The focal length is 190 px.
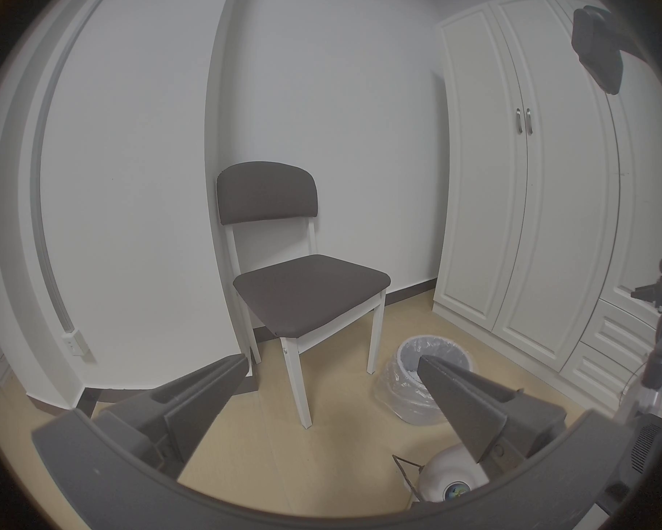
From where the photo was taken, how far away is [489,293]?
2.400 feet

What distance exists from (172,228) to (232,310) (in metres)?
0.30

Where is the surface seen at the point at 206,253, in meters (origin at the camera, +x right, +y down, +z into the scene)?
(-0.321, -0.030, 0.430)

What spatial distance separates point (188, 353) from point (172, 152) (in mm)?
574

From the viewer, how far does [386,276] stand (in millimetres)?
563

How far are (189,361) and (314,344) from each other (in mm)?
450

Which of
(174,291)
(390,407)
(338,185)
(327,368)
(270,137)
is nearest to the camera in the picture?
(174,291)

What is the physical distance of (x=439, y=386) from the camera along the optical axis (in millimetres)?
66

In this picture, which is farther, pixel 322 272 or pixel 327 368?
pixel 327 368

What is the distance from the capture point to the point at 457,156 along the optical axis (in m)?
0.75

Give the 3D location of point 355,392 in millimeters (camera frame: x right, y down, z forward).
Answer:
(94, 477, 618)

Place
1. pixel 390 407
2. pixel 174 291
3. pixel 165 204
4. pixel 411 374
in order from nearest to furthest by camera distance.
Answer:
1. pixel 165 204
2. pixel 174 291
3. pixel 390 407
4. pixel 411 374

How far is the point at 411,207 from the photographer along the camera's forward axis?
1045 millimetres

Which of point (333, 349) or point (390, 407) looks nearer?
point (390, 407)

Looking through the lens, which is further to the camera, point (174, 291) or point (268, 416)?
point (268, 416)

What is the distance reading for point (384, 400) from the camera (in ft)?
1.57

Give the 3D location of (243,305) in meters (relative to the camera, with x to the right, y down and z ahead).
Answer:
(-0.327, 0.151, 0.653)

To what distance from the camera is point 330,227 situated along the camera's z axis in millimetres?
869

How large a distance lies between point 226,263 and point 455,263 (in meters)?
1.06

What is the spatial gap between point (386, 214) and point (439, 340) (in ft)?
2.25

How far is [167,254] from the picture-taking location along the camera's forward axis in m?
0.38

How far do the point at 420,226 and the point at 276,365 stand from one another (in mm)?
1135

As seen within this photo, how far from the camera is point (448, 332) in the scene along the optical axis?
0.91 meters
